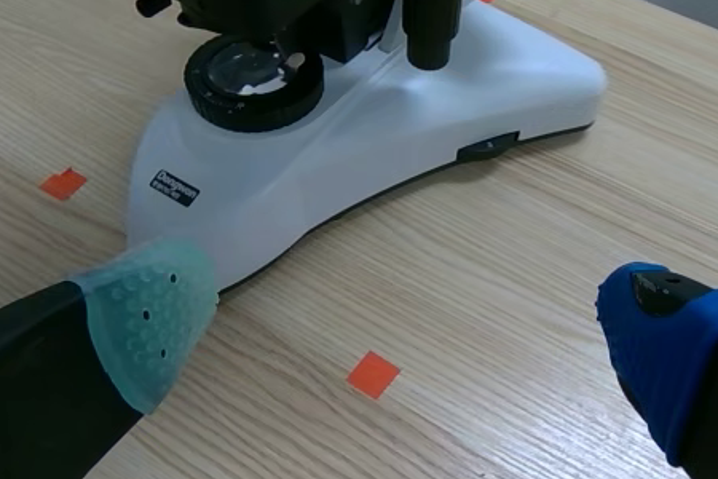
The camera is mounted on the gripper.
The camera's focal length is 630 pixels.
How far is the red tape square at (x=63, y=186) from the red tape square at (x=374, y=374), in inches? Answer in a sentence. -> I get 8.4 in.
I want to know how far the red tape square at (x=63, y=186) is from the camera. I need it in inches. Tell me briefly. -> Roughly 13.9 in from the viewpoint.
